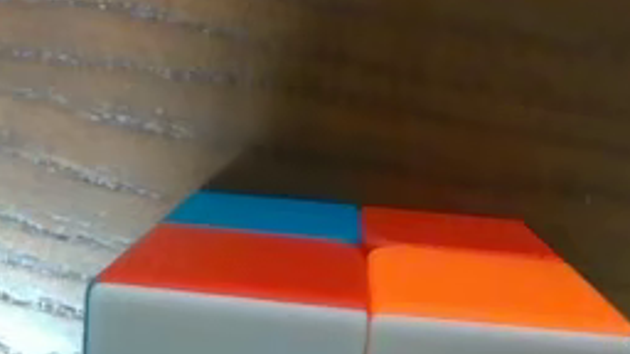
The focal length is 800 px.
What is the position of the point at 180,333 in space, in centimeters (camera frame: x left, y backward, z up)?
(1.2, -7.0, -1.4)

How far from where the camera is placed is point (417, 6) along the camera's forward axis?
0.375 ft

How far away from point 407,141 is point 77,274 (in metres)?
0.053

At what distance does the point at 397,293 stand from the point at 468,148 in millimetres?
47

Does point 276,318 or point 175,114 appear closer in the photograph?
point 276,318

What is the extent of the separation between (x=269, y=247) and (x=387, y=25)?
4.3cm

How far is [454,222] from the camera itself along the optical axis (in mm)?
112

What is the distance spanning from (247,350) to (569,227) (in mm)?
65

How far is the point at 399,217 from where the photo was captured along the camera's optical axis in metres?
0.112

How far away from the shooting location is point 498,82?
11.5 centimetres

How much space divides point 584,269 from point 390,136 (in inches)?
1.41

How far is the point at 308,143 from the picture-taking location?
0.385ft

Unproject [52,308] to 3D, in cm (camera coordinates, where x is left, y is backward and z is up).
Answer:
(4.0, -12.2, -2.0)

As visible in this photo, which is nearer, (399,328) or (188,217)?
(399,328)

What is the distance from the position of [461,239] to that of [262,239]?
28mm

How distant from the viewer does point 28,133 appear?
0.391 feet

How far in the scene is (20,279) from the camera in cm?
12.2

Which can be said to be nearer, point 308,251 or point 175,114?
point 308,251

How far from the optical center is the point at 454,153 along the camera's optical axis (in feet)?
0.383

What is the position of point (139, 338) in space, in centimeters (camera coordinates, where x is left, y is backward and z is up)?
(1.5, -7.0, -1.4)

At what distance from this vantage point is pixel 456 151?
117 mm
